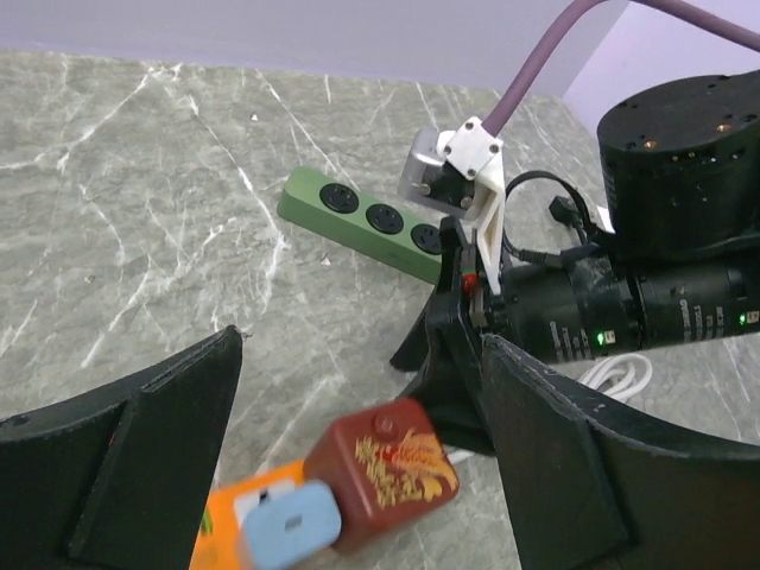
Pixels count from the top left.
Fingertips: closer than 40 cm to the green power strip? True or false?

True

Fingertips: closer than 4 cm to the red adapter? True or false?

False

